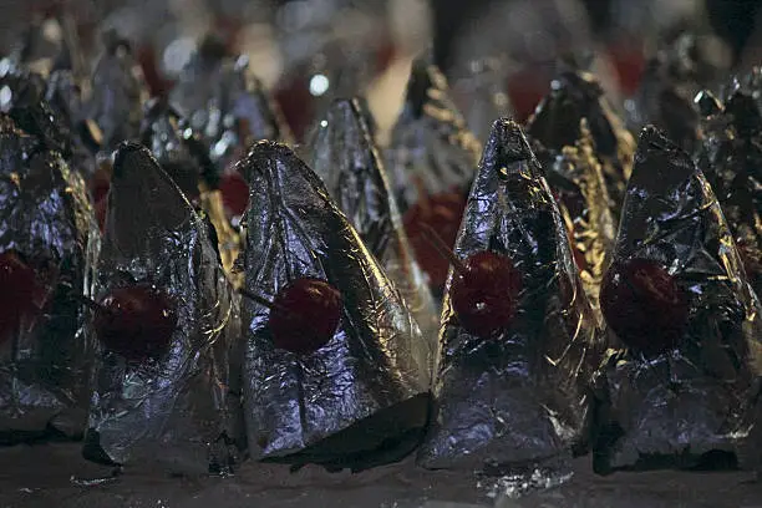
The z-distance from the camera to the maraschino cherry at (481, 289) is 37.7 cm.
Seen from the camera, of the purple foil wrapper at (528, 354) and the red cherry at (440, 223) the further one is the red cherry.
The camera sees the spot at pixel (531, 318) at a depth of 37.7 cm.
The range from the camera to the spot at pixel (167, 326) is 38.9 cm.
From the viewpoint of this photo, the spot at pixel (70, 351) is 41.3 cm away.
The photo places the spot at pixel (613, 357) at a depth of 37.6 cm.
